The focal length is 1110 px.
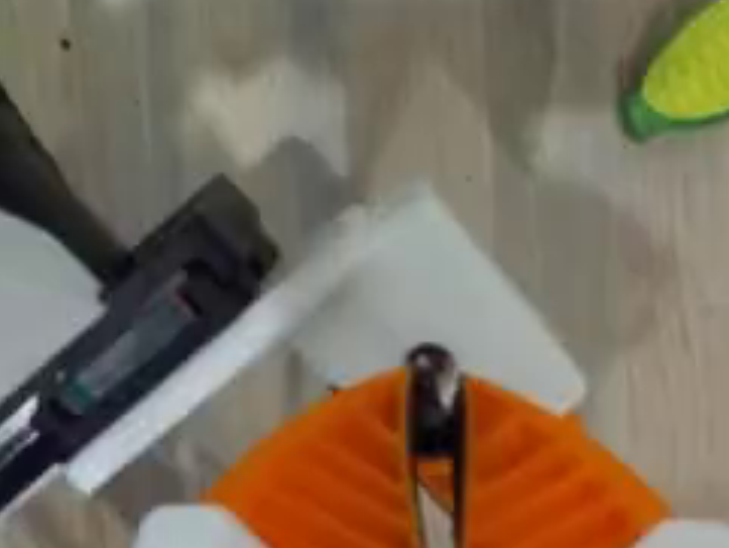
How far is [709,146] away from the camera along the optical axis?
15.20 inches

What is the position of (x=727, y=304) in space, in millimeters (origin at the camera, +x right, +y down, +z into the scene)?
(132, 11, 397)

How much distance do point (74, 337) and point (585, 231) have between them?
0.235 m

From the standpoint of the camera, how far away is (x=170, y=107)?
1.279 feet

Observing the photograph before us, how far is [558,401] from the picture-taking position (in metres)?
0.221

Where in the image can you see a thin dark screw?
(428, 401)

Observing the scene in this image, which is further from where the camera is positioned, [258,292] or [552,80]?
[552,80]

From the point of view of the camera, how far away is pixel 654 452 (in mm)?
410

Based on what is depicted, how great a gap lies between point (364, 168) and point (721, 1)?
0.129 m

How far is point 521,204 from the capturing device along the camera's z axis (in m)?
0.393

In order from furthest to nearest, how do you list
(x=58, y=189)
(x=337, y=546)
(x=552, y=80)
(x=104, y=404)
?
1. (x=552, y=80)
2. (x=58, y=189)
3. (x=104, y=404)
4. (x=337, y=546)

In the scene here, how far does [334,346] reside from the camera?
0.212 metres

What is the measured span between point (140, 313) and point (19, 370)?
2.3cm

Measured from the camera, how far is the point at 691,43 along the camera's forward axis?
354 mm

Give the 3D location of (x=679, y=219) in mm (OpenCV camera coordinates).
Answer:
(112, -19, 392)

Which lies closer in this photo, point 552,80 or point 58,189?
point 58,189

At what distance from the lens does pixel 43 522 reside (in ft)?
1.388

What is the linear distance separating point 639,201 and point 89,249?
0.231 meters
